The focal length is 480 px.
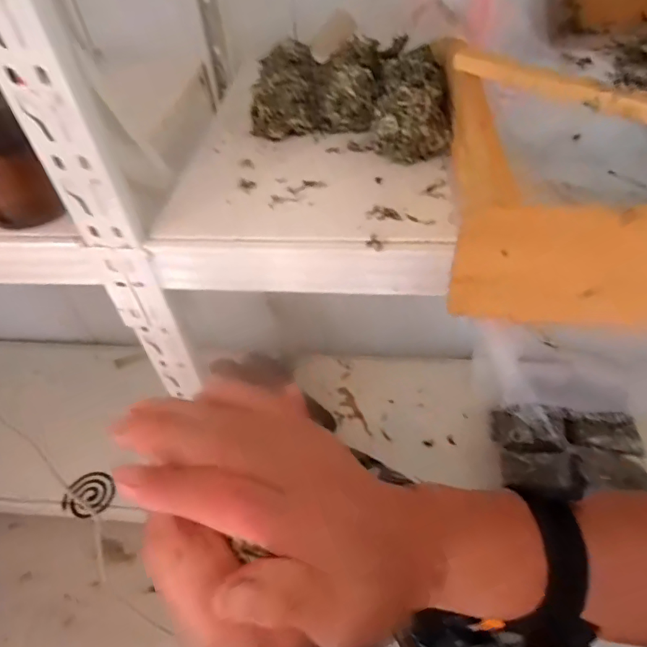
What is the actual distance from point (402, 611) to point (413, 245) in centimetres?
25.0

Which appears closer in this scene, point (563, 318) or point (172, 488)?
point (172, 488)

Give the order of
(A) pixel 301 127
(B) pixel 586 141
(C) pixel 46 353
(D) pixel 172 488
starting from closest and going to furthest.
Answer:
(D) pixel 172 488 → (B) pixel 586 141 → (A) pixel 301 127 → (C) pixel 46 353

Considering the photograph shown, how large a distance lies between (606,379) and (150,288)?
976mm

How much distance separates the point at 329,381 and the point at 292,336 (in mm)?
130

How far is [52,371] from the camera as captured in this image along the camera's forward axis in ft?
3.496

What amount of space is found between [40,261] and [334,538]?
36.8cm

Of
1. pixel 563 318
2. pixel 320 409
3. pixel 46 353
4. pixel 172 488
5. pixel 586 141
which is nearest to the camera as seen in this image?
pixel 172 488

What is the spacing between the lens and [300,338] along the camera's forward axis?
1.087m

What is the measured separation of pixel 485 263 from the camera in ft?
0.876

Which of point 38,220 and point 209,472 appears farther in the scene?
point 38,220

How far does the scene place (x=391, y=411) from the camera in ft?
3.346

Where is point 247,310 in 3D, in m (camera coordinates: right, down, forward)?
(-0.168, -0.028, 1.048)

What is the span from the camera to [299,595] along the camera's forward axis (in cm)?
17.8

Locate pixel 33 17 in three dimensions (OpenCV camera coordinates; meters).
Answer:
(-0.161, -0.170, 0.264)

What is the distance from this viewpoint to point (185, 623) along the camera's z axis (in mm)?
191

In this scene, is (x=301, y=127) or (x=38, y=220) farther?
(x=301, y=127)

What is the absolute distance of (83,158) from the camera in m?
0.330

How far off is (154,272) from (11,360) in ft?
2.762

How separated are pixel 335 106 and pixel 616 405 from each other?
907 mm

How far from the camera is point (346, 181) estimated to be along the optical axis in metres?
0.422

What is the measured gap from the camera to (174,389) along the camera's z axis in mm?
538

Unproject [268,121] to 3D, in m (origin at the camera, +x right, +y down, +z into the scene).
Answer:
(-0.053, -0.195, 0.459)
